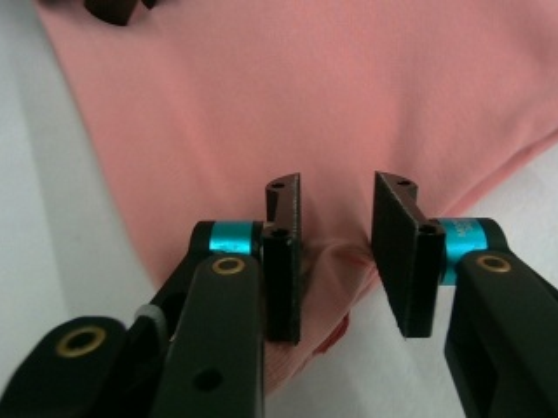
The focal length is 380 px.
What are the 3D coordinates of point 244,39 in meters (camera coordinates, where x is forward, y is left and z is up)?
(0.155, 0.014, 0.069)

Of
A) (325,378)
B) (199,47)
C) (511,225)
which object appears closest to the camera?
(325,378)

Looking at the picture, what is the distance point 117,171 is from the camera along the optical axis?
0.124m

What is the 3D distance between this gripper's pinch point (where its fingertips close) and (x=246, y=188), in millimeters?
28

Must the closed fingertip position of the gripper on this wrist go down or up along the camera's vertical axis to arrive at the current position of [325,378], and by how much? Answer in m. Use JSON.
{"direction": "down", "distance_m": 0.042}

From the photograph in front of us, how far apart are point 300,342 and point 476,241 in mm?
54

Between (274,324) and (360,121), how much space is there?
0.075 metres

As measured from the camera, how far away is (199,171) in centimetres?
11.9

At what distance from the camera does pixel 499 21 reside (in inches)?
5.22

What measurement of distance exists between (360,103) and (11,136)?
0.129m

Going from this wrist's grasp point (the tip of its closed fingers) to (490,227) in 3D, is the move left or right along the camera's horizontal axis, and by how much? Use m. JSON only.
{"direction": "right", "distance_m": 0.030}

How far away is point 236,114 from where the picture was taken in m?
0.132

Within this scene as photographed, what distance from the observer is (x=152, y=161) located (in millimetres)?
122

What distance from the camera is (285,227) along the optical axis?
79 mm

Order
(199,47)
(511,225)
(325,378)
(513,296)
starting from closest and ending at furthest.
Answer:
(513,296)
(325,378)
(511,225)
(199,47)

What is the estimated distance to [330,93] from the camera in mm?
132

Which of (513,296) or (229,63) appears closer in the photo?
(513,296)

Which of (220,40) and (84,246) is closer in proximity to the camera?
(84,246)

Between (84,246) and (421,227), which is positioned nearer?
(421,227)

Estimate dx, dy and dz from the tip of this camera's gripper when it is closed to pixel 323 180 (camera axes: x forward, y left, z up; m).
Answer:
(0.004, 0.001, 0.015)

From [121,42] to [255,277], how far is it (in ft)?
0.434

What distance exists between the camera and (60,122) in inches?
5.85

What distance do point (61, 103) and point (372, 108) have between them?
0.120 metres

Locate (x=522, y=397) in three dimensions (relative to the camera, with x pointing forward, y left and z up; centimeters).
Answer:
(4.6, -3.1, -2.4)

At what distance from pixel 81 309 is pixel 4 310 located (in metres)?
0.022

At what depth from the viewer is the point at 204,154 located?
123 mm

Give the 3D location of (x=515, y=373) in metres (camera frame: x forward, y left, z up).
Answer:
(0.049, -0.032, -0.022)
